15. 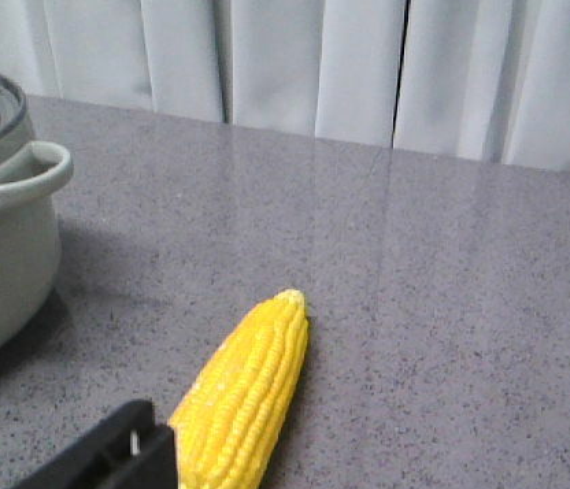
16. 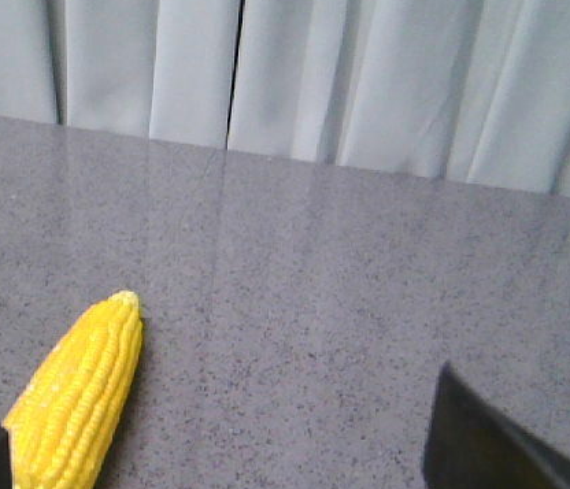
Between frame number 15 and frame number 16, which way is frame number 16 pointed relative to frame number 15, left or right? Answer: Right
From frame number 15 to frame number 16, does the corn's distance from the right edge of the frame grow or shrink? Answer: Grow
